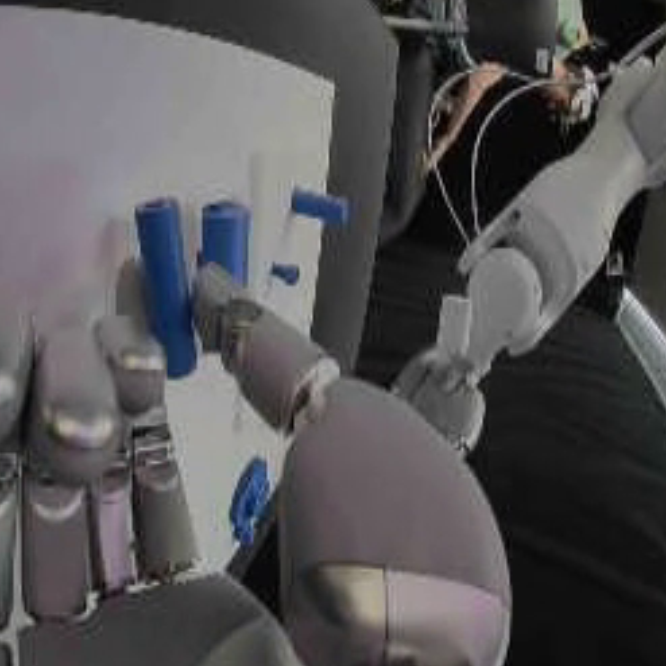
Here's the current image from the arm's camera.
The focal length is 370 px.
Operator: distance camera point (492,478)
A. 5.027 meters
B. 0.517 meters
C. 1.104 meters
D. 2.356 meters
Robot: C.
Operator: Depth to point (206,176), please.
A. 0.315 meters
B. 0.181 meters
Robot: B.
Operator: Camera distance of point (203,246)?
A. 0.237 meters
B. 0.109 meters
C. 0.161 meters
D. 0.349 meters
Robot: C.
Operator: Please compute the straight-line distance between point (206,176) and point (303,284).
A. 0.188 meters
B. 0.394 meters
C. 0.272 meters
Robot: A.
Operator: How much is the distance from point (492,478) to point (57,270)?
A. 1.232 meters
B. 0.639 meters
Robot: A.
Operator: I want to know how far point (303,284) is from the camera.
A. 0.364 meters
B. 0.204 meters
Robot: A.
